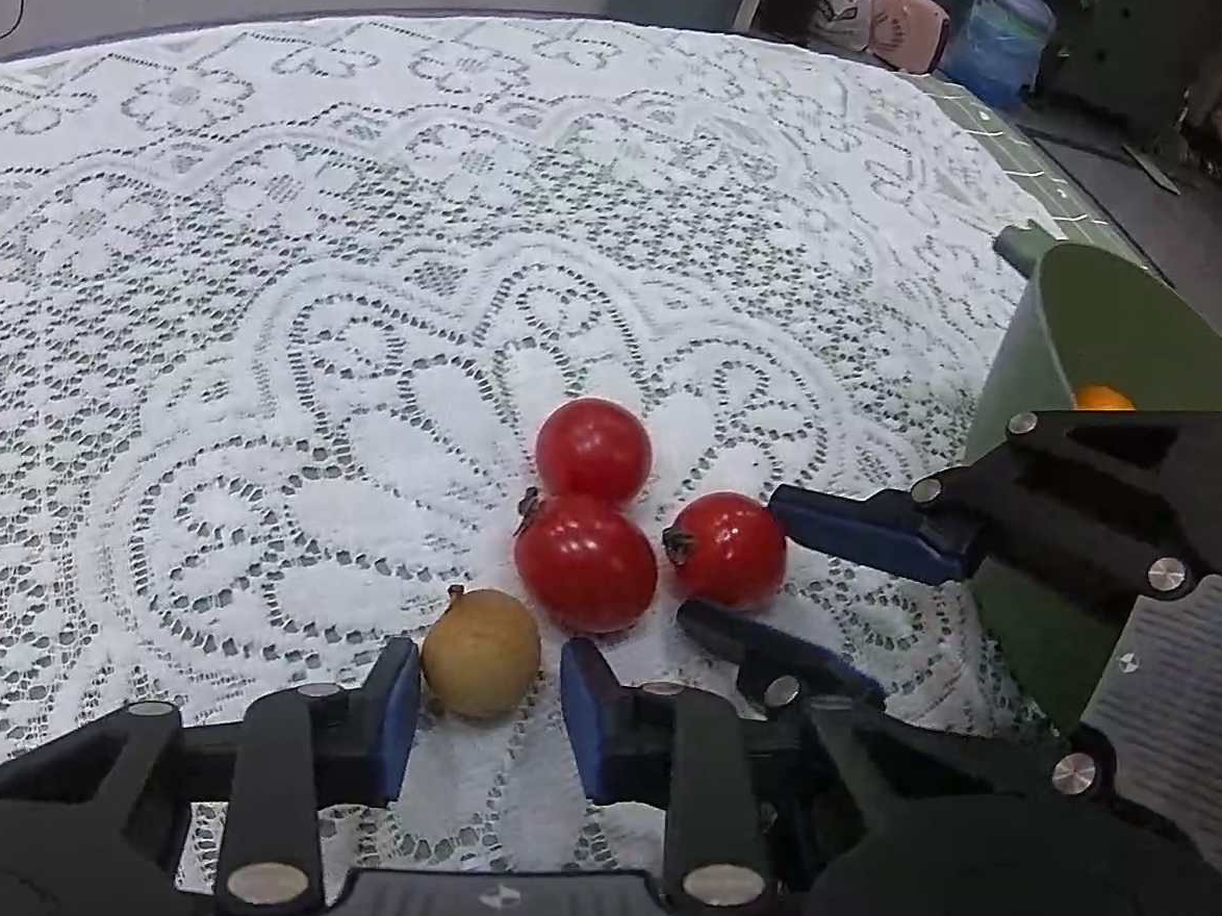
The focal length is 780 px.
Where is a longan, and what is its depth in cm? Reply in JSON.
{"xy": [480, 653], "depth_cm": 15.1}
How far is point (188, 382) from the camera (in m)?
0.206
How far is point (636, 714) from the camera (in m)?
0.112
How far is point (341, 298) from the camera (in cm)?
23.4
